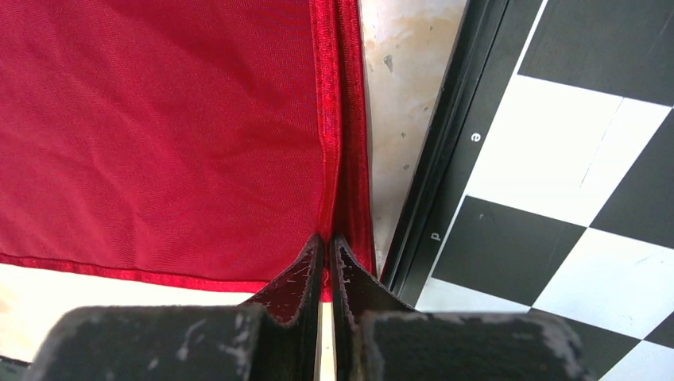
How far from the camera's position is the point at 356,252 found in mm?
143

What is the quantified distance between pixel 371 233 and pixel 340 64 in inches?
2.65

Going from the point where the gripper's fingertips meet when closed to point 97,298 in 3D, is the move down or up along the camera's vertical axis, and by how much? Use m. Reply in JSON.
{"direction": "down", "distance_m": 0.051}

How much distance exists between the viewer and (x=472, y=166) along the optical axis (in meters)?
0.098

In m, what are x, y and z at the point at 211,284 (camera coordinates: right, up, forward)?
(-0.067, -0.049, 0.183)

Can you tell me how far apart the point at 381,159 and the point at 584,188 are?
6.3 cm

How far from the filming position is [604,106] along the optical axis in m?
0.082

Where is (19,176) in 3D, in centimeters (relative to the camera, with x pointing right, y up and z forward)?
(-17.3, 0.9, 18.4)

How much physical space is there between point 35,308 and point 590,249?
1.157ft

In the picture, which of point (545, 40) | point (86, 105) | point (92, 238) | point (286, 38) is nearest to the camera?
point (545, 40)

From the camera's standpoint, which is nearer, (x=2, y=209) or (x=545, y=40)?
(x=545, y=40)

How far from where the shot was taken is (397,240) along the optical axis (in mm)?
118

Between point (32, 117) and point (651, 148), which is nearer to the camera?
point (651, 148)

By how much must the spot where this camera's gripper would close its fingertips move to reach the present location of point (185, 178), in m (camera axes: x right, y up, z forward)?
(-0.063, 0.027, 0.002)

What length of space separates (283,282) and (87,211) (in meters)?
0.152

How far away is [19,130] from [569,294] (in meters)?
0.246

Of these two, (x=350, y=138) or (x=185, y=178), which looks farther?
(x=185, y=178)

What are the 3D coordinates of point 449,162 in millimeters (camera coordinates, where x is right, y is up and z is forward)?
(33, 9, 100)

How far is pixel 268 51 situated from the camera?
0.114 m

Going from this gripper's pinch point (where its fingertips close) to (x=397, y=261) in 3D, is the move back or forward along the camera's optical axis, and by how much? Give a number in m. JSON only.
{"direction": "back", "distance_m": 0.027}

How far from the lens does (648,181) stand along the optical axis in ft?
0.288

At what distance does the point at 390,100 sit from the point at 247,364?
0.099 metres

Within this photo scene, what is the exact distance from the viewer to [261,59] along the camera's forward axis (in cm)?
11.6

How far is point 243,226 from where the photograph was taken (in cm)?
15.6

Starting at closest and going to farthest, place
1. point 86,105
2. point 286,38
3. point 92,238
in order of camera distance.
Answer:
point 286,38
point 86,105
point 92,238

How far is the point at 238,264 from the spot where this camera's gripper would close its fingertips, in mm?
52

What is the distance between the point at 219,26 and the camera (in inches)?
4.50
